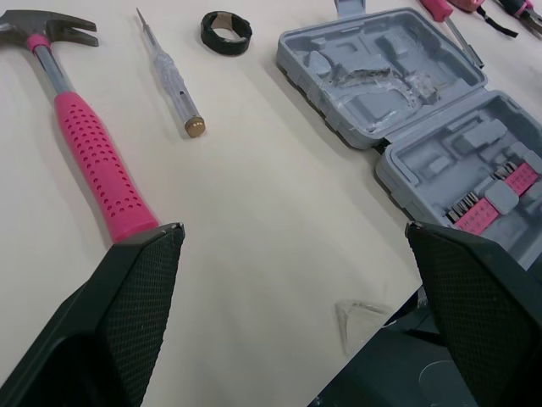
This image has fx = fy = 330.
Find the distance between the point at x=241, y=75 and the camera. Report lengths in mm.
263 mm

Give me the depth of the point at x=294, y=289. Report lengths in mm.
188 mm

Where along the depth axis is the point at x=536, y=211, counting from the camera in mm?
256 mm

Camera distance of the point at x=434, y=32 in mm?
352 mm

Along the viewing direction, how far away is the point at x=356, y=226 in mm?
221 mm

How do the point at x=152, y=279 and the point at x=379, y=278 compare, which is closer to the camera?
The point at x=152, y=279

